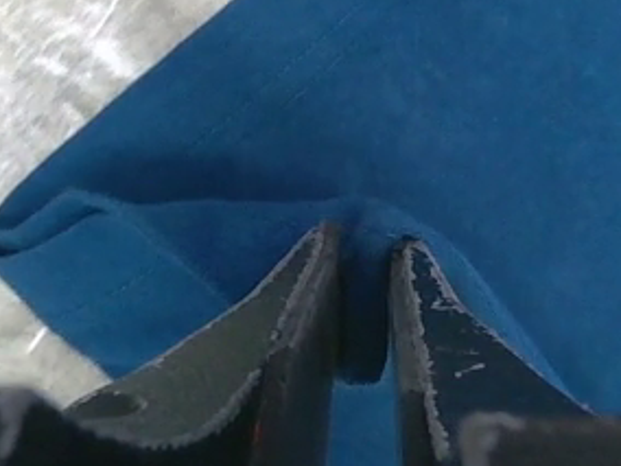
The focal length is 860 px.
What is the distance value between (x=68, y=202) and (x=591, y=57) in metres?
0.129

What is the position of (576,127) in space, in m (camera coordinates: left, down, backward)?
(-0.068, -0.027, -0.213)

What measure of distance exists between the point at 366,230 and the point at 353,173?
0.020 metres

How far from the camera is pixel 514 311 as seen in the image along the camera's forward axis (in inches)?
8.77

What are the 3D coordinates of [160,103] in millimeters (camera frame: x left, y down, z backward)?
(32, -29, -190)

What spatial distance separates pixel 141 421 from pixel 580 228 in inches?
6.74

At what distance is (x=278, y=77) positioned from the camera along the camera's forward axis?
0.636 ft

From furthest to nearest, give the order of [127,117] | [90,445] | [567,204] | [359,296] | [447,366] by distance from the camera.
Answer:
[567,204]
[127,117]
[359,296]
[447,366]
[90,445]

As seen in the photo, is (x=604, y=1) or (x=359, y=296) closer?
(x=359, y=296)

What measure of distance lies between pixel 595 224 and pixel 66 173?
0.132m

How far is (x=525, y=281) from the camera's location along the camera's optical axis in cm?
22.1

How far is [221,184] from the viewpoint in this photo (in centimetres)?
19.8

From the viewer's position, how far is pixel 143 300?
194 millimetres

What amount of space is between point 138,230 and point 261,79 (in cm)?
4.3

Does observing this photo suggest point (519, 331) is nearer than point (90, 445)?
No

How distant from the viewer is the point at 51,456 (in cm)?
4.2

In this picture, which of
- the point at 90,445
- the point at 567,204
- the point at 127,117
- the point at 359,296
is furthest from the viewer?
the point at 567,204

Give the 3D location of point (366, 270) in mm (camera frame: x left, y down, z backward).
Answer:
(-11, 7, -160)

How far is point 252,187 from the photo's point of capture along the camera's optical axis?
199 mm

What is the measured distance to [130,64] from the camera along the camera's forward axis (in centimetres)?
18.8

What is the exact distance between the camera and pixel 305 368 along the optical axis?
0.104 meters

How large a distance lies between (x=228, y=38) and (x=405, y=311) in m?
0.102
